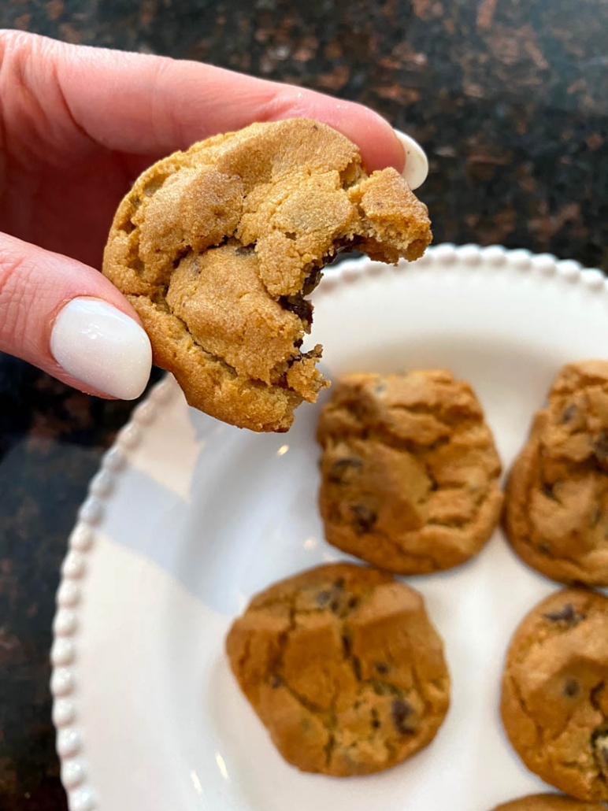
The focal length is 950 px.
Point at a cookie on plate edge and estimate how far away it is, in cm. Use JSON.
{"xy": [341, 670], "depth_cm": 22.0}
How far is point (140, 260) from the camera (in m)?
0.175
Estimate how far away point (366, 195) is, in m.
0.166
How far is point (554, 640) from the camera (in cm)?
21.5
